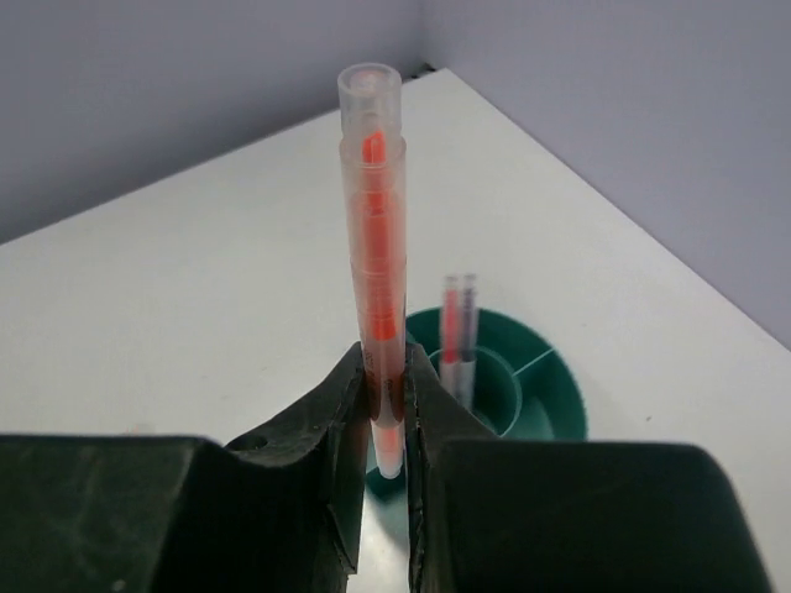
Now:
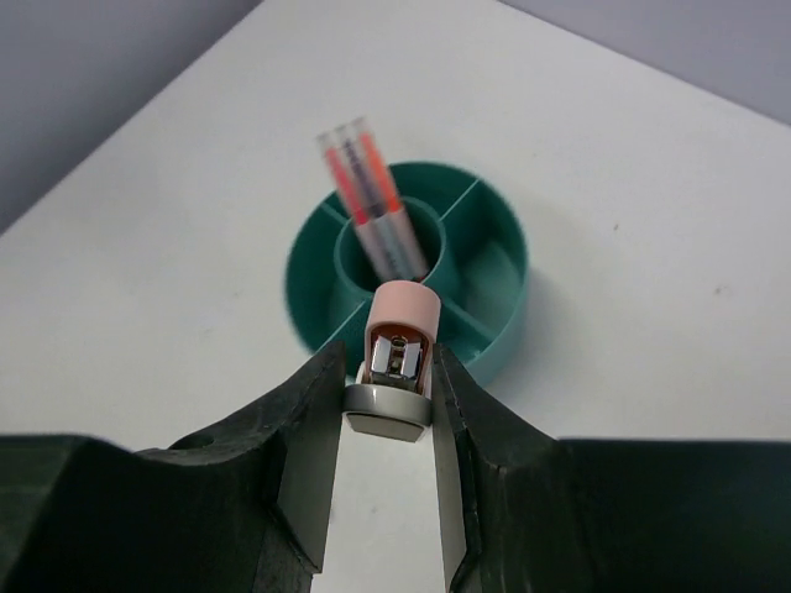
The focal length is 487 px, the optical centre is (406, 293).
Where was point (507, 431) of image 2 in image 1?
on the gripper
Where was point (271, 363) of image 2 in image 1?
hidden
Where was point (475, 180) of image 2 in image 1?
[549, 349]
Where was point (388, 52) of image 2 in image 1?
[472, 185]
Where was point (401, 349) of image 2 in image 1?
moved
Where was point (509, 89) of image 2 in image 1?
[575, 257]
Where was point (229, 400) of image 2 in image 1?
hidden
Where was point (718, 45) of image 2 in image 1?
[770, 286]
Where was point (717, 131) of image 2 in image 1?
[753, 358]
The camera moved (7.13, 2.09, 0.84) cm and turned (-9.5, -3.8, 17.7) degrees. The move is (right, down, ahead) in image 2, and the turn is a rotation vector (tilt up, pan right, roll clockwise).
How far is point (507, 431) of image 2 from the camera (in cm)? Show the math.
In image 1: it moves with the camera, so can't triangulate
Depth by eye: about 8.1 cm
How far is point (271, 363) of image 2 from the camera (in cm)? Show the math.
In image 1: hidden, so can't triangulate
Depth by eye: about 38.6 cm
